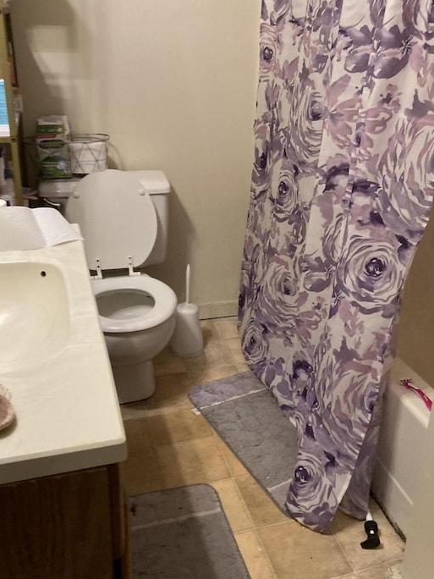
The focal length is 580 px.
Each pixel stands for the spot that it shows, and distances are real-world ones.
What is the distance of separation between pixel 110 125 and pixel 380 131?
1285mm

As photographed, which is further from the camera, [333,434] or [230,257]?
[230,257]

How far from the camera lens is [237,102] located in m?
2.39

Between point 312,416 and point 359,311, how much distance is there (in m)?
0.40

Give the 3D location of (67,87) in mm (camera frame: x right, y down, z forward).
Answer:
(-561, -756, 2187)

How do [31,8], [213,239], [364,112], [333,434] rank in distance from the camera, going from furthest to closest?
[213,239] → [31,8] → [333,434] → [364,112]

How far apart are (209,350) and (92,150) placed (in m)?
0.96

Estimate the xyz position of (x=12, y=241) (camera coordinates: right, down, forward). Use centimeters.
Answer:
(-47, -11, 134)

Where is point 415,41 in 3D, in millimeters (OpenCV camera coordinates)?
(425, -528, 1218)

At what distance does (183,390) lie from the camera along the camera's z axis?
227cm

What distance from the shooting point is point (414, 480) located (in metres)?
1.56

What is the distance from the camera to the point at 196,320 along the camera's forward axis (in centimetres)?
244

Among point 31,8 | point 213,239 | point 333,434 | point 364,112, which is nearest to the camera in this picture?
point 364,112

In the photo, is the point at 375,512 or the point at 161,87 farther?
the point at 161,87

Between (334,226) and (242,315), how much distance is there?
0.98 meters

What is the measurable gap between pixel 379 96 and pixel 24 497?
1.07 meters

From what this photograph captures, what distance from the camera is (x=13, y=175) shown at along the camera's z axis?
1793mm

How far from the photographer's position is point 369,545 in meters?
1.62

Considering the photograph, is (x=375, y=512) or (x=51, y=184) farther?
(x=51, y=184)

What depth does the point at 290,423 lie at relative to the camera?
6.82 feet

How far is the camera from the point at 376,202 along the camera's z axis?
136 cm

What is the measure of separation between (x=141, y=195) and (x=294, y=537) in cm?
132

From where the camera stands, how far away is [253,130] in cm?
243
